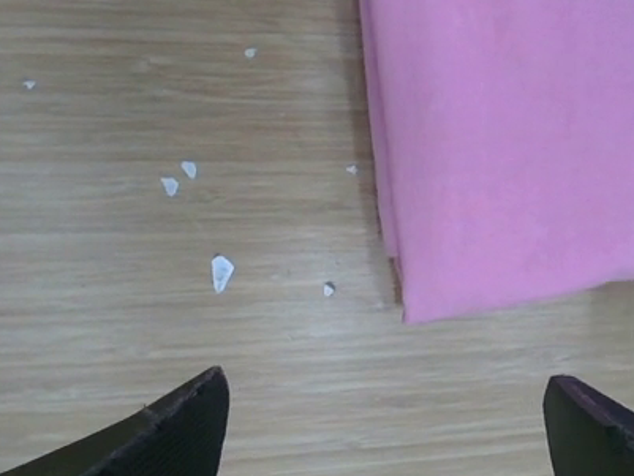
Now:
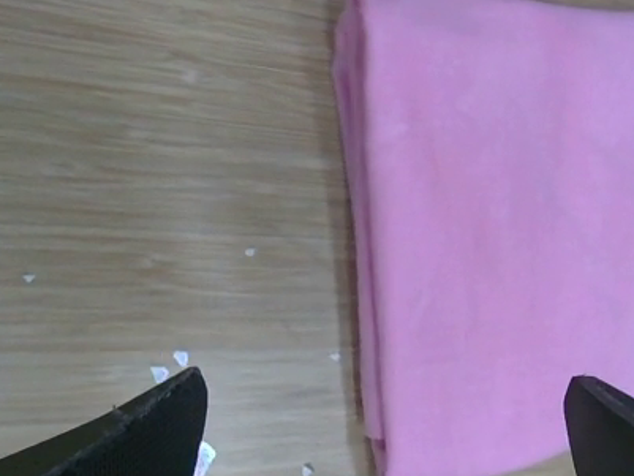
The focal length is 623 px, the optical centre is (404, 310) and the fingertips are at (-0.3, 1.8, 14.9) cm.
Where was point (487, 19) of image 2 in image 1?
out of view
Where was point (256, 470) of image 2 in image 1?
[278, 286]
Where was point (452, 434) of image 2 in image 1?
[476, 255]
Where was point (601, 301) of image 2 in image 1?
out of view
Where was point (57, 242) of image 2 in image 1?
[50, 46]
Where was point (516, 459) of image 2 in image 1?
[552, 285]
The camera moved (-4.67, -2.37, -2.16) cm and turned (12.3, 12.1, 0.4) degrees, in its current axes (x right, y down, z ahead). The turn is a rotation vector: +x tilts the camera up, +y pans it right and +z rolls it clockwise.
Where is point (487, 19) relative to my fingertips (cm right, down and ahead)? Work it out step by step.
Match in image 1: out of view, so can't triangulate
Estimated depth ~ 25.3 cm
Right of the camera = (x - centre x) * depth / focal length = (487 - 404) * 25.3 / 623 = 3.4 cm
Down from the camera = (y - centre y) * depth / focal length = (19 - 310) * 25.3 / 623 = -11.8 cm
From the fingertips = (right, down, depth) - fingertips = (3.4, -11.8, 25.3) - (-0.3, 1.8, 14.9) = (3.7, -13.6, 10.4) cm
Would the fingertips close on that exact spot? no
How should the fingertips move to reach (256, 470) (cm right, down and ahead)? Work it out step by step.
Match in image 1: (278, 286)
Lens distortion: small
Without the rotation = (278, 286) rotated by (-12.3, -12.1, -0.4) degrees = (129, 426)
Parallax in x = 129 - 256 = -127 px
Pixels from centre = 129 - 404 = -275 px
Depth = (focal length * move right - pixels from centre * move ahead) / parallax = (623 * (-4.67) - (-275) * (-2.16)) / (-127) = (-2909.41 - 594) / (-127) = -3503.41 / (-127) = 27.6 cm
Right of the camera = (x - centre x) * depth / focal length = (256 - 404) * 27.6 / 623 = -6.6 cm
Down from the camera = (y - centre y) * depth / focal length = (470 - 310) * 27.6 / 623 = 7.1 cm
From the fingertips = (right, down, depth) - fingertips = (-6.6, 7.1, 27.6) - (-0.3, 1.8, 14.9) = (-6.3, 5.3, 12.7) cm
Would the fingertips close on that exact spot? no
